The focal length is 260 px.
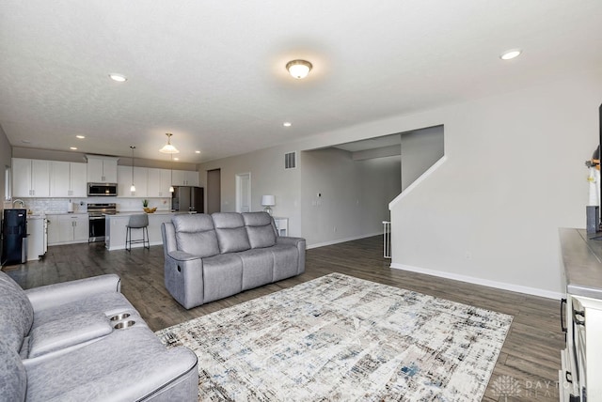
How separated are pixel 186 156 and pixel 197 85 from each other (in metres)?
5.65

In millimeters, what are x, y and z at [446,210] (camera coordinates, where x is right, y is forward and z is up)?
(2196, 3986, -149)

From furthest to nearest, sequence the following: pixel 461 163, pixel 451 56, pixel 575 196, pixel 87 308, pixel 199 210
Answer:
pixel 199 210 > pixel 461 163 > pixel 575 196 > pixel 451 56 > pixel 87 308

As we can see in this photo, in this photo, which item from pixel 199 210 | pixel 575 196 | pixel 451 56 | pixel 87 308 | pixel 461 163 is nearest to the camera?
pixel 87 308

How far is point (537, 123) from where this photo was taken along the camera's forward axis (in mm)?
3262

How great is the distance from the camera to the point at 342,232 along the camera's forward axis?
7301 millimetres

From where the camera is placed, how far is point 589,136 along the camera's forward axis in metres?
2.96

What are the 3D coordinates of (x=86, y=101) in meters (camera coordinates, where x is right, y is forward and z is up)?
(-3.01, 3.69, 1.39)

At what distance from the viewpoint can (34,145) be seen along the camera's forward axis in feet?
21.3

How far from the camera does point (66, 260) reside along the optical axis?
17.2ft

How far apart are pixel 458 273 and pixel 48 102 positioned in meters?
6.36

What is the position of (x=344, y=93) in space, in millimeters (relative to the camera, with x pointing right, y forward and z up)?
(574, 3463, 1414)

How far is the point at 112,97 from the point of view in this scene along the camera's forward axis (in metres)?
3.54

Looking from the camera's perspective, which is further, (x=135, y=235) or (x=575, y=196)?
(x=135, y=235)

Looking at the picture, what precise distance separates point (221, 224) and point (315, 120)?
2419 mm

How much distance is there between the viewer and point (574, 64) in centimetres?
274

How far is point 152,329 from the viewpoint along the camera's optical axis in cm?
245

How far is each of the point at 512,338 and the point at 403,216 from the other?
2417mm

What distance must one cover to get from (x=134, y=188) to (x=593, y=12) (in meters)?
9.45

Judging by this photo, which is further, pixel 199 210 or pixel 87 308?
pixel 199 210

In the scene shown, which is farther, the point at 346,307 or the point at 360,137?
the point at 360,137

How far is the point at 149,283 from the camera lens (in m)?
3.79

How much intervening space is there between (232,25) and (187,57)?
0.73m
